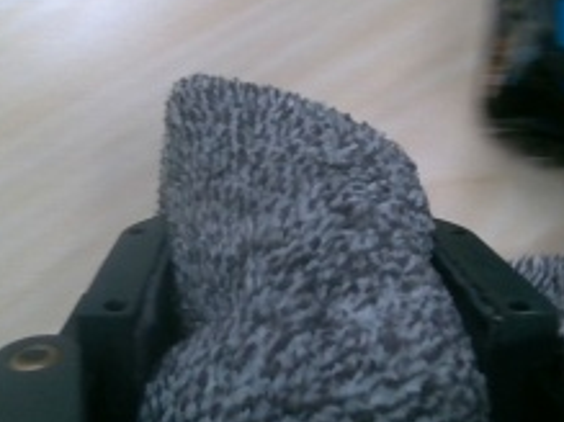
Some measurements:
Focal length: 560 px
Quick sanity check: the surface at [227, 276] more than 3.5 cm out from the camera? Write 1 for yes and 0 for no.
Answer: 1
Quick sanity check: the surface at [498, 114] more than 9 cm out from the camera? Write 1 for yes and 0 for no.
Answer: 1
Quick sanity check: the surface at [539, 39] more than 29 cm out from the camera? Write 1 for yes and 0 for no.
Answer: 0
